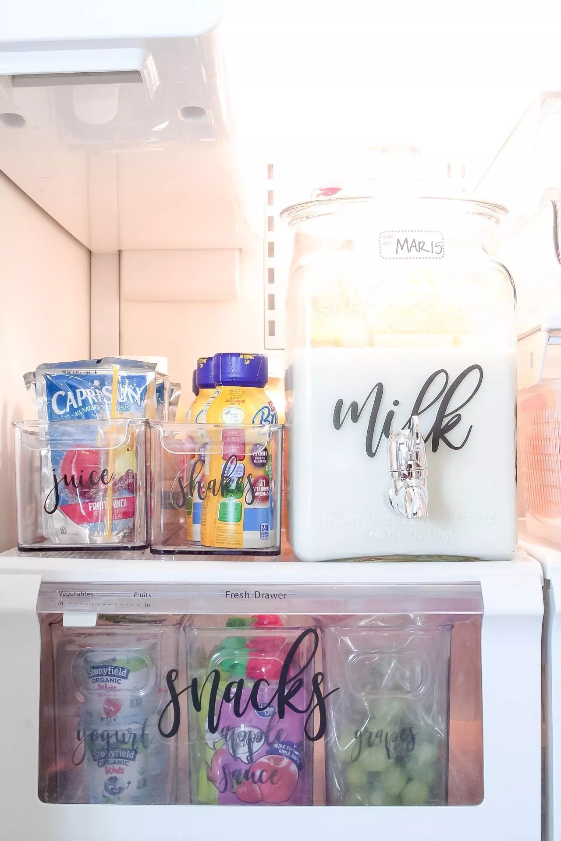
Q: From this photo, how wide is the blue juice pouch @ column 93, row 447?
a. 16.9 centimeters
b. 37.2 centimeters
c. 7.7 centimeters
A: c
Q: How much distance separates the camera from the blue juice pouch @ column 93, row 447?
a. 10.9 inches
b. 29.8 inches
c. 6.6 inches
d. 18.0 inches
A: b
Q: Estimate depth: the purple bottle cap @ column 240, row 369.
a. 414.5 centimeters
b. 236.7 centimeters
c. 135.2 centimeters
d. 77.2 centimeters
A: d
